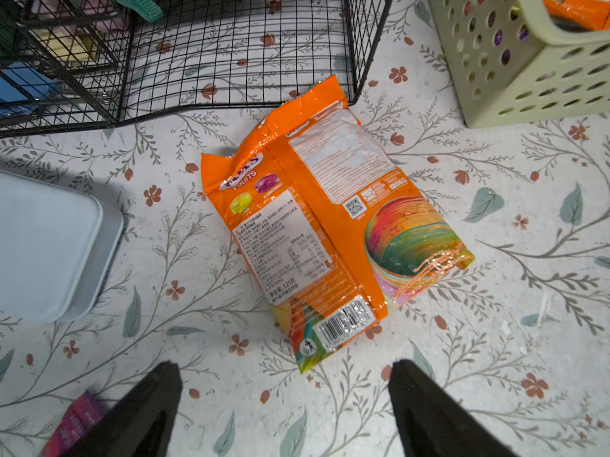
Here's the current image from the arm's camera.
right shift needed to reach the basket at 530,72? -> Yes
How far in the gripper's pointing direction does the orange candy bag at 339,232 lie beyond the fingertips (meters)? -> Approximately 0.085 meters
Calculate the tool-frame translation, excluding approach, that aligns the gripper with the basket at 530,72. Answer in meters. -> Right by 0.144 meters / up by 0.097 meters
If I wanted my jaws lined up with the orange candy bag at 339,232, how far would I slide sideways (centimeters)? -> Right by 3.7 centimeters
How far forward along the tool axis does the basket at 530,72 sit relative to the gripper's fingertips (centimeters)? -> Approximately 10.8 centimeters
